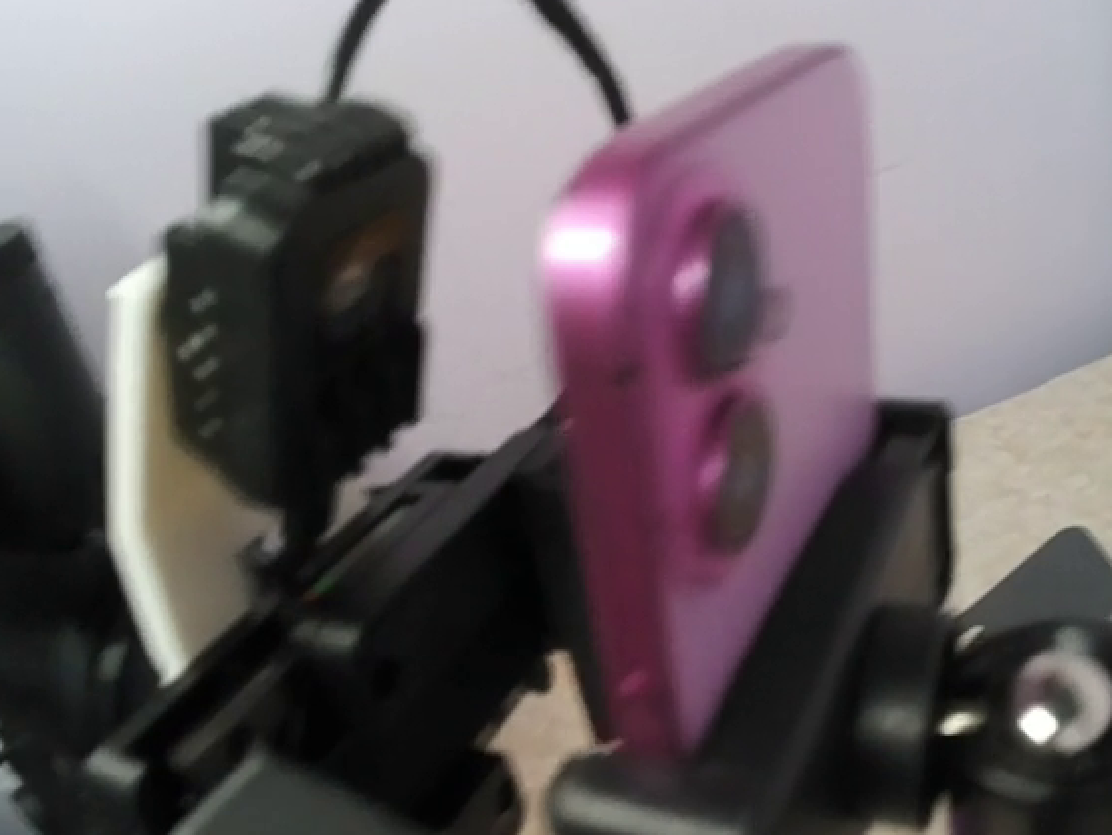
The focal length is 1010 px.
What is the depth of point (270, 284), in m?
0.113
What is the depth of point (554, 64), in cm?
57.9
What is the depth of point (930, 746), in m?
0.106
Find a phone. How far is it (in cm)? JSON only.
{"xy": [704, 244], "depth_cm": 7.7}
